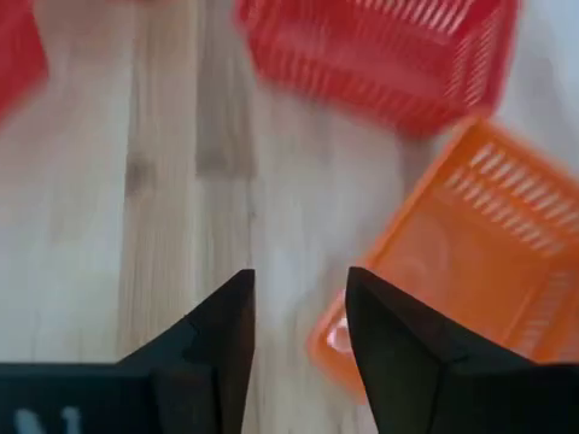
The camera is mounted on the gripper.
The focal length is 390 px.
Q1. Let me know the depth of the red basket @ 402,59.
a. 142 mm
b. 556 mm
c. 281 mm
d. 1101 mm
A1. c

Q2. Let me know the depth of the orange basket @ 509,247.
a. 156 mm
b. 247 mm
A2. b

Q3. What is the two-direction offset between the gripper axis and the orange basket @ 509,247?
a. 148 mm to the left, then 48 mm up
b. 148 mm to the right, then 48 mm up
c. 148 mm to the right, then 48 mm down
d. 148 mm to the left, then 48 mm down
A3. c

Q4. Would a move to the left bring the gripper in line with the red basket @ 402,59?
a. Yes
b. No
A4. b

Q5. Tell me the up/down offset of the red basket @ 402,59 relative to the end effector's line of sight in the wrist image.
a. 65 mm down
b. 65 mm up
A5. b

